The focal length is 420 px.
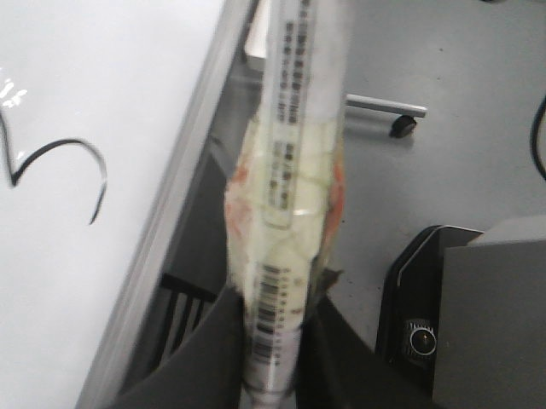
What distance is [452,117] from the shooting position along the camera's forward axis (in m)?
1.172

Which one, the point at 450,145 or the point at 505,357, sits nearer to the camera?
the point at 505,357

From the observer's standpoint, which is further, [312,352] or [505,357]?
[505,357]

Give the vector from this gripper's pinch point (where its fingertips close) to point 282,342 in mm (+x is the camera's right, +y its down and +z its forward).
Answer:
(2, 0, -25)

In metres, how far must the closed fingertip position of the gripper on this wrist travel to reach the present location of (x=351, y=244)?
0.982

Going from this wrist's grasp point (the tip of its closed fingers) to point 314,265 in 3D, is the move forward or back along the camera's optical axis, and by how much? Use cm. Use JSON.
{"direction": "back", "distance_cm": 2.7}

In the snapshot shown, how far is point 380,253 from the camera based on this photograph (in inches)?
41.69

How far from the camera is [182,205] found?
25.6 centimetres

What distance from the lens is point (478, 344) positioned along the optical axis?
0.653m

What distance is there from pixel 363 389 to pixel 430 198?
110.8 centimetres

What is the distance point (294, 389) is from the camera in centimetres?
9.9

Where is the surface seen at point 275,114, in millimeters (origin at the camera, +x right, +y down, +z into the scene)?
(0, -14, 78)

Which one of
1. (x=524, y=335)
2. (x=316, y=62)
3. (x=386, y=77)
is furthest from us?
(x=386, y=77)

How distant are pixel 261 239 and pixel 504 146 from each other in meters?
1.224

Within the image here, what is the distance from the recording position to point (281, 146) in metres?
0.079

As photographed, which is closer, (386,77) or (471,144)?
(471,144)

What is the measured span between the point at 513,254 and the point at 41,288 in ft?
2.103

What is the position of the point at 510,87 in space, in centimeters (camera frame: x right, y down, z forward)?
(66.2, -28.0, 118.8)

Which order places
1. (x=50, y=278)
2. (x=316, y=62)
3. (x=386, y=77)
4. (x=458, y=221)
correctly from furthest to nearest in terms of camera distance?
(x=386, y=77) > (x=458, y=221) > (x=50, y=278) > (x=316, y=62)

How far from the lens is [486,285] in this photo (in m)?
0.676

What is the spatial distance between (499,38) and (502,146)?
1.129ft

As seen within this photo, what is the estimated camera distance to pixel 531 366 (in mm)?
540

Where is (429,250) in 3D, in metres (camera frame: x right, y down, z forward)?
(0.336, 0.137, 0.910)

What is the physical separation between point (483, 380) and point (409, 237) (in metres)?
0.480

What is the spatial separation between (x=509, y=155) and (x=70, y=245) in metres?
1.171

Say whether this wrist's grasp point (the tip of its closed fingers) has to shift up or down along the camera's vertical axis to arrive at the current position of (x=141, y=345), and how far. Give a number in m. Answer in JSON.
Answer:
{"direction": "down", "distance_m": 0.057}

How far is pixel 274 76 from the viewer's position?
0.076m
